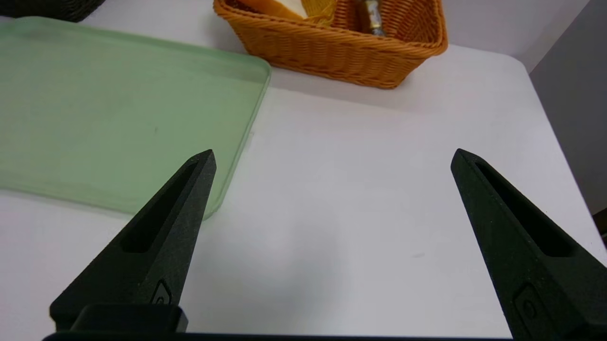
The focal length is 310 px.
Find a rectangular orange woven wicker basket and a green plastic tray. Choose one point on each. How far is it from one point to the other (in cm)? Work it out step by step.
Rectangular orange woven wicker basket: pixel (332, 52), depth ≈ 39.4 cm
Green plastic tray: pixel (121, 102), depth ≈ 37.5 cm
Offset in the image plane ≈ 26.9 cm
Depth offset = 39.4 - 37.5 = 1.9 cm
Distance = √(offset in the image plane² + depth offset²) = √(26.9² + 1.9²) = 27.0 cm
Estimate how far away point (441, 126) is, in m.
0.411
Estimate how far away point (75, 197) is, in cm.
29.5
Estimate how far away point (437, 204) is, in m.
0.335
